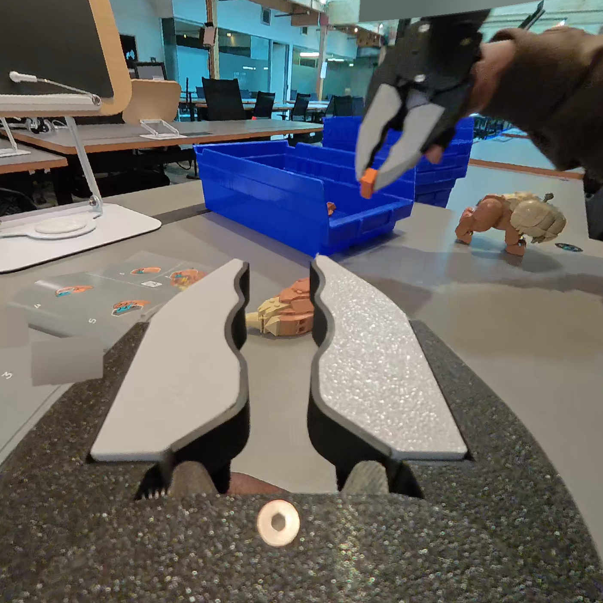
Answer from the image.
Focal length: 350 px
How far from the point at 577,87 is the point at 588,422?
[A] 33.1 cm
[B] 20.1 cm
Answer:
[A] 33.1 cm
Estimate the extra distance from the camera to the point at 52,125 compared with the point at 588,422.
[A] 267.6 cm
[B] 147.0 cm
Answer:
[B] 147.0 cm
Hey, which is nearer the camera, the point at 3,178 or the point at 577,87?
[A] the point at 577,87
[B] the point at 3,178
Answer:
[A] the point at 577,87
